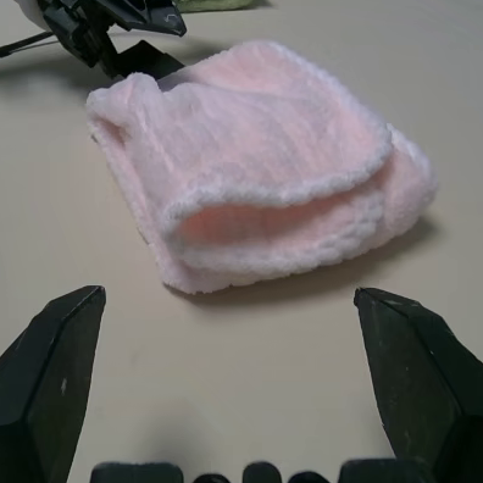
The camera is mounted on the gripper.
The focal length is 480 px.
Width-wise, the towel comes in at 13.0 cm.
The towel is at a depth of 19.7 cm.
